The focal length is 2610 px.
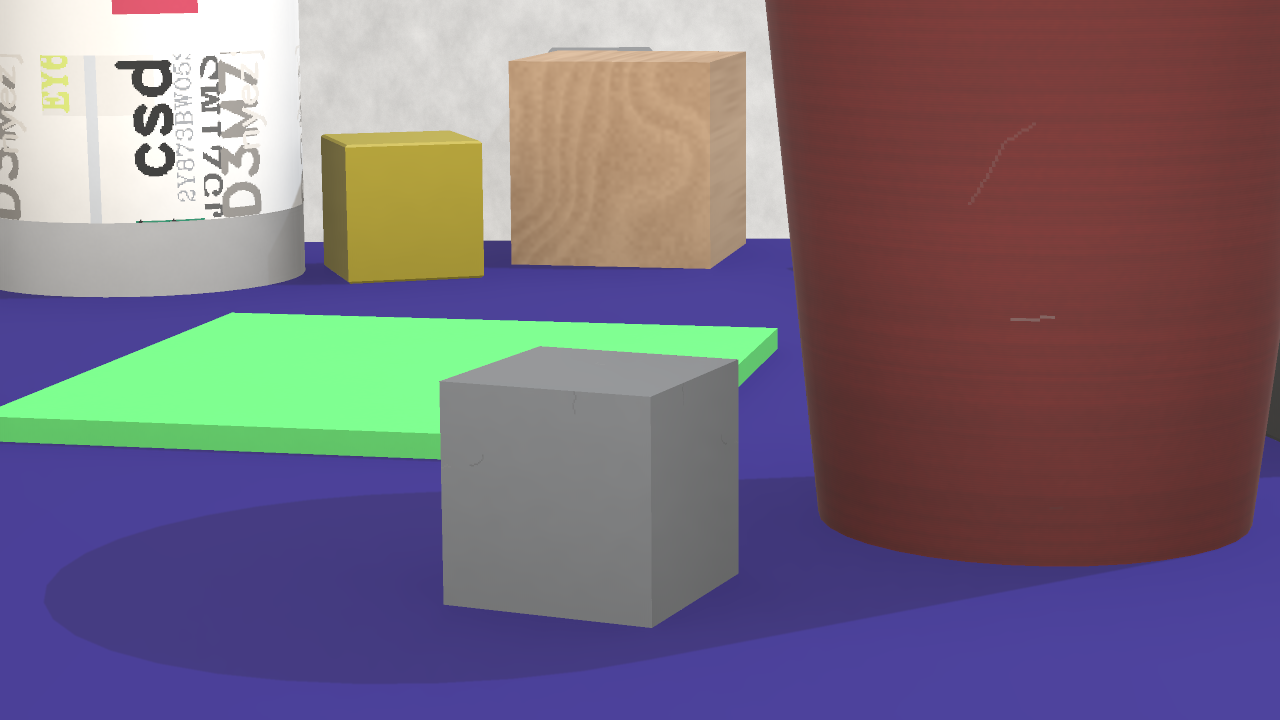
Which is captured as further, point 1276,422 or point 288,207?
point 288,207

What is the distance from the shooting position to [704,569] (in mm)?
293

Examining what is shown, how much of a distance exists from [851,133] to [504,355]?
0.139m

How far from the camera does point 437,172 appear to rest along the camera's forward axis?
21.41 inches

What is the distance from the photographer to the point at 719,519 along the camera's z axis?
0.296 meters

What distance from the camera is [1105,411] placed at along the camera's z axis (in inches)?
11.82

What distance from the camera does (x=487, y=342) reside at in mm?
445

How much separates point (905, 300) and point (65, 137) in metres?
0.265

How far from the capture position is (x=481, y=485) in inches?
11.25

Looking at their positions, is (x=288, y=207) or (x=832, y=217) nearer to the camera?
(x=832, y=217)

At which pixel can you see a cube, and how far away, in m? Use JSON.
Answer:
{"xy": [627, 158], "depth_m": 0.562}

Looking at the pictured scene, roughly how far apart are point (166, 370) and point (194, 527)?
96 millimetres

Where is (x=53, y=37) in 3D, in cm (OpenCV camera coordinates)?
(-11.7, -6.4, 51.9)

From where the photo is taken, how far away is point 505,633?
10.96 inches

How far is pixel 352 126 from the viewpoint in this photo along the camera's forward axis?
3.552 metres

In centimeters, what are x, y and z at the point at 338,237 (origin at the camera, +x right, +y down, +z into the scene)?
(-6.4, -2.6, 55.1)

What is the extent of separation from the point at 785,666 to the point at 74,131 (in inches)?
11.63
